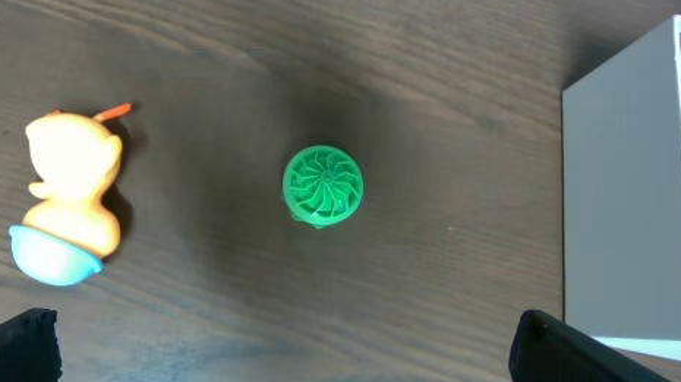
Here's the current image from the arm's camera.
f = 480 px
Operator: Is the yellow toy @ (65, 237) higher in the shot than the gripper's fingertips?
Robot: yes
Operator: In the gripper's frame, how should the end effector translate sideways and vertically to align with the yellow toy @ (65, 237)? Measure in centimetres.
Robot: 11.7 cm to the left; 7.8 cm down
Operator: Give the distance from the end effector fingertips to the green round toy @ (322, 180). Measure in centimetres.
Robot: ~20.9 cm
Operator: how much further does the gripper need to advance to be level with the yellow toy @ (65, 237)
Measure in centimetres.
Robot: ~14.7 cm
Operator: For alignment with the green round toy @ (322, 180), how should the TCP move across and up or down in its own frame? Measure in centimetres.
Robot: 2.8 cm to the right; 6.7 cm down
